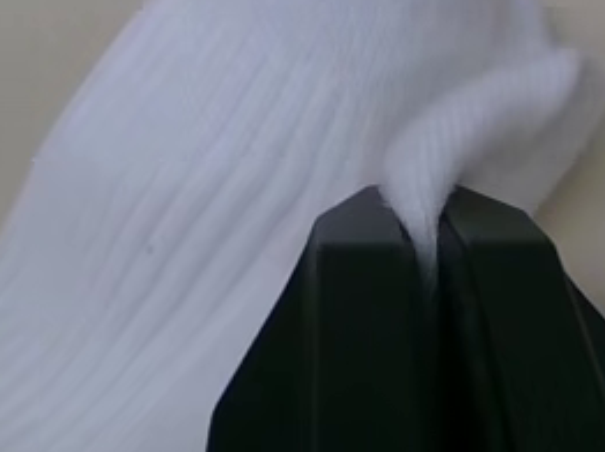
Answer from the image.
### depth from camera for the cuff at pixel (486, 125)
approx. 0.102 m

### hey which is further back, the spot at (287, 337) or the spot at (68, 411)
the spot at (68, 411)

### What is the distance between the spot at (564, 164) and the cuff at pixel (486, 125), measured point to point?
approx. 0.016 m

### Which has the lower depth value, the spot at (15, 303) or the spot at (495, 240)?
the spot at (495, 240)

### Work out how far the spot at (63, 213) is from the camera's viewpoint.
approx. 0.124 m

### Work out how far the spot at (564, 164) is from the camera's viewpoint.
approx. 0.112 m

